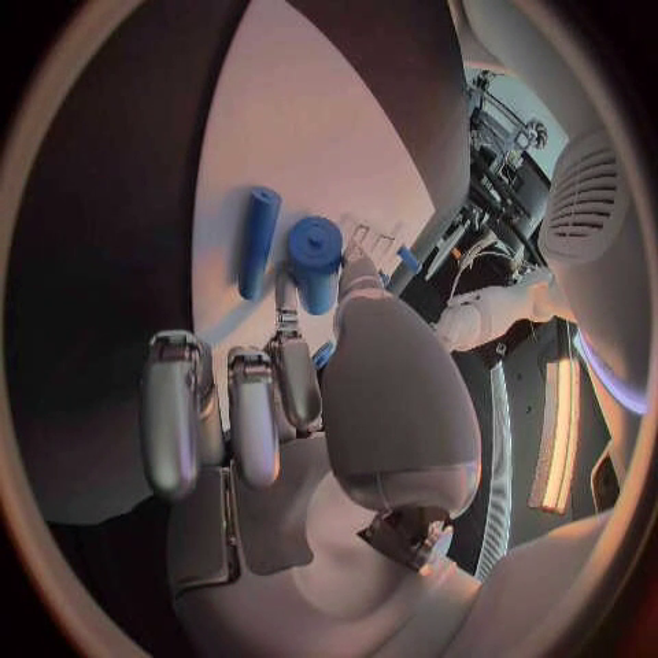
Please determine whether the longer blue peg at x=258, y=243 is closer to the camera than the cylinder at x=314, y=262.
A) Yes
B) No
A)
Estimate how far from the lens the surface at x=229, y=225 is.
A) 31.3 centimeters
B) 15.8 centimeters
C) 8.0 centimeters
C)
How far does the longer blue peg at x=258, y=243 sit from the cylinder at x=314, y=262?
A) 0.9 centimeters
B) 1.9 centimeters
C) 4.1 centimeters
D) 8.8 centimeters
C)
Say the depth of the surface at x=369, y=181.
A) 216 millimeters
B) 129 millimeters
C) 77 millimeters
B)
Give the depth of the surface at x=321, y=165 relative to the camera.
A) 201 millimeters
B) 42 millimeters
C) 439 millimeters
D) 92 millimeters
D)
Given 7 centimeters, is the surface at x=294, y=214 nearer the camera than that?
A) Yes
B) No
B)
